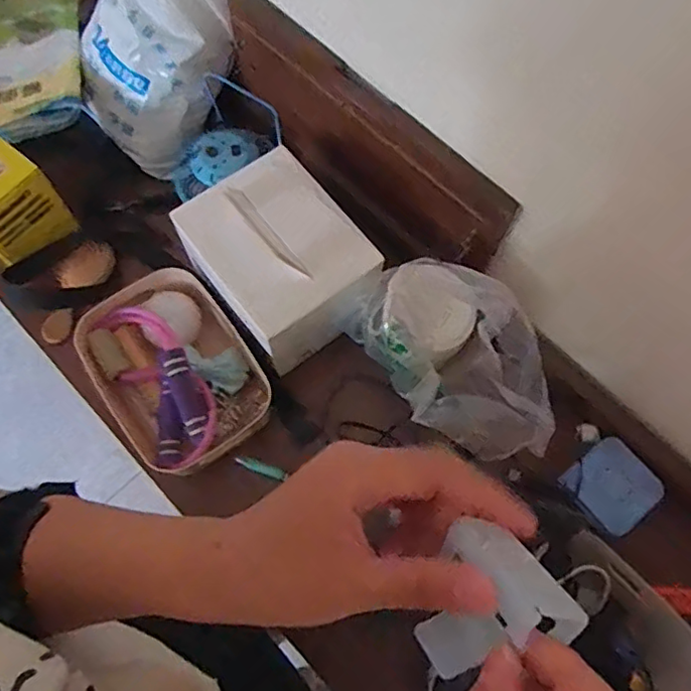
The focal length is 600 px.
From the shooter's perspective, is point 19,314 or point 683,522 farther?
point 683,522

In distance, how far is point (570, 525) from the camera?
52.8 centimetres

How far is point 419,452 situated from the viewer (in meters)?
0.235

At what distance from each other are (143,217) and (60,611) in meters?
0.541

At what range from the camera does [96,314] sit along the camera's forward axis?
0.634m

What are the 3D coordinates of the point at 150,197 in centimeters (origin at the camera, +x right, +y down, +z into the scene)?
(-24.8, -18.8, 76.2)

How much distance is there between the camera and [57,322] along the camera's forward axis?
0.685 m

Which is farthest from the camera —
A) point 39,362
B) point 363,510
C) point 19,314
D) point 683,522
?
point 39,362

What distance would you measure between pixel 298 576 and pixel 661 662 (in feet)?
1.507

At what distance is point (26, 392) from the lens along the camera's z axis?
1.609 meters

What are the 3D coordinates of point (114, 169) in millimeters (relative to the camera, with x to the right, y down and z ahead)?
(-292, -222, 757)

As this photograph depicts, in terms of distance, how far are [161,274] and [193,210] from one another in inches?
3.35

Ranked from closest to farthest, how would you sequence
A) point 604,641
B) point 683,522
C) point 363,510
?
point 363,510, point 604,641, point 683,522

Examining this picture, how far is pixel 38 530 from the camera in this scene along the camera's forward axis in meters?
0.291

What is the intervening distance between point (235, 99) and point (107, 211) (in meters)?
0.218

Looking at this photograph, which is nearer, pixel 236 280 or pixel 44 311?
pixel 236 280

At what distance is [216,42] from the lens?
0.674m

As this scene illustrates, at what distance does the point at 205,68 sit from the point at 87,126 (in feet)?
0.542

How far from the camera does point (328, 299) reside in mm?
589

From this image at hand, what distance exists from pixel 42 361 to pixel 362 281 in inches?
51.68

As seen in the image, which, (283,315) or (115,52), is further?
(115,52)

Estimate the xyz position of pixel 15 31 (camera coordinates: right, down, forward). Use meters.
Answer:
(-0.446, -0.425, 0.811)

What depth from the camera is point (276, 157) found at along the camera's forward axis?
2.108 feet
